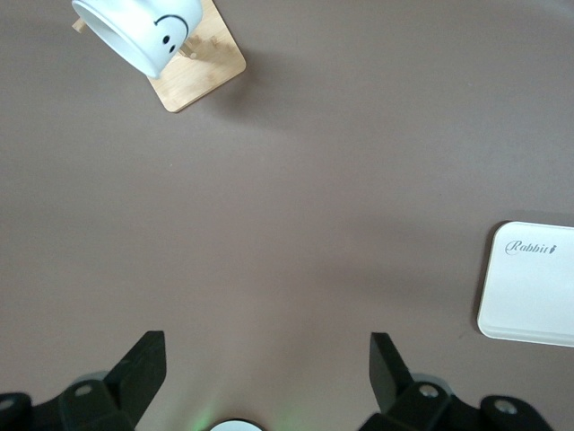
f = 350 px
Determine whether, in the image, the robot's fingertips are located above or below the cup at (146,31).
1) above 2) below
2) below
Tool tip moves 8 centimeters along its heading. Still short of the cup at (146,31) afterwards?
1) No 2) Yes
2) Yes
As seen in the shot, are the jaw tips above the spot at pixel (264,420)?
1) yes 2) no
1) yes
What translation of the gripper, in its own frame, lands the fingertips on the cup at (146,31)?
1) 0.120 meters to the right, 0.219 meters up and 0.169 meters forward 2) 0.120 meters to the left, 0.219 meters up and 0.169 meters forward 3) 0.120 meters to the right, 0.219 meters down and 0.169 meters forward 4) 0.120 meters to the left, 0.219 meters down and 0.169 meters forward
2) 0.120 meters to the left, 0.219 meters up and 0.169 meters forward
